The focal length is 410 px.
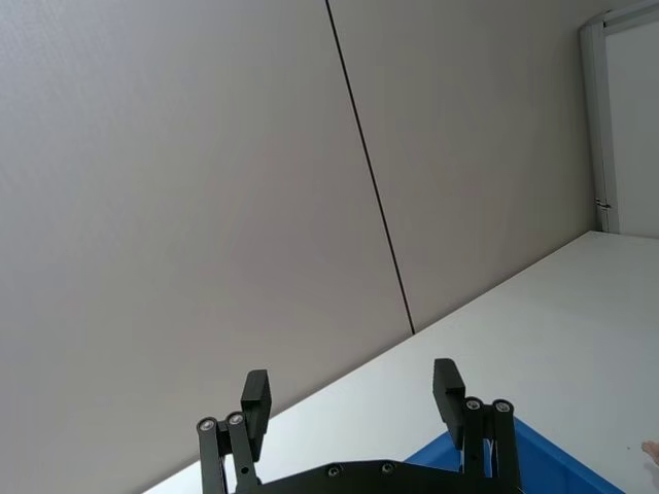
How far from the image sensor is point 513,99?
636 millimetres

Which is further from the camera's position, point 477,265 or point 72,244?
point 477,265

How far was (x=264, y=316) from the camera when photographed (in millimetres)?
512

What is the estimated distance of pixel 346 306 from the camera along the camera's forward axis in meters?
0.562

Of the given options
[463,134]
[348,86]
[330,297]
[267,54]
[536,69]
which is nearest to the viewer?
[267,54]

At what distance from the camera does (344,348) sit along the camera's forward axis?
0.570 meters

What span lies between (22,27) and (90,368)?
1.116 feet

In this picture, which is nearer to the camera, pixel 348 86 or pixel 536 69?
pixel 348 86

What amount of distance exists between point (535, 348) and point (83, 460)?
0.545 m

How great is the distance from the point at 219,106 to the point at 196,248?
0.162 meters

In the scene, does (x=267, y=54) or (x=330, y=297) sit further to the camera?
(x=330, y=297)

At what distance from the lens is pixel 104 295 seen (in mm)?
429

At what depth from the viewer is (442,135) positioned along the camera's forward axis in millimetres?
588

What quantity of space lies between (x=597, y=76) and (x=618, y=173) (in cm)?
16.5

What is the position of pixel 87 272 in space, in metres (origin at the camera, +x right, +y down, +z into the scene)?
(-0.254, 0.032, 0.419)

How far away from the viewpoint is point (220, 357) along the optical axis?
49.6cm

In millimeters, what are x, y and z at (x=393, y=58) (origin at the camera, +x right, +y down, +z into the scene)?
(83, -243, 536)

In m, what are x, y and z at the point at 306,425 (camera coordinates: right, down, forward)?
(-0.031, 0.226, 0.494)

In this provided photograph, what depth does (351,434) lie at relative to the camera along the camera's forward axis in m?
0.459

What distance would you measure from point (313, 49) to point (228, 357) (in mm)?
390

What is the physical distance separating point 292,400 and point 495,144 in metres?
0.489

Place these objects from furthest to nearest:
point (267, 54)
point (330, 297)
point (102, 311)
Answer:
point (330, 297), point (267, 54), point (102, 311)

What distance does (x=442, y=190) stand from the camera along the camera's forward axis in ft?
1.981
